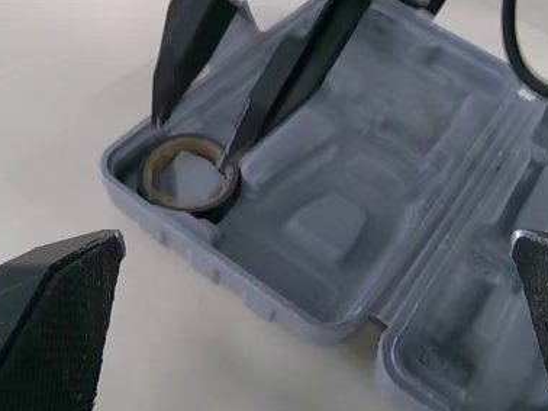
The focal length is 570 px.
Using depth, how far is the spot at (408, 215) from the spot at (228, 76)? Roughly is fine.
Estimated: 11 centimetres.
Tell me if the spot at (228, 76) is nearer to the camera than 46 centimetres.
Yes
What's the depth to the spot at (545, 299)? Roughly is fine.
Close to 9 centimetres.
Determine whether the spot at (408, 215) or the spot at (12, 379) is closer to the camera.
The spot at (12, 379), I think.
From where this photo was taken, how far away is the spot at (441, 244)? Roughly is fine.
Somewhere near 23 centimetres.
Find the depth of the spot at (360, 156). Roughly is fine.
27 centimetres, roughly.
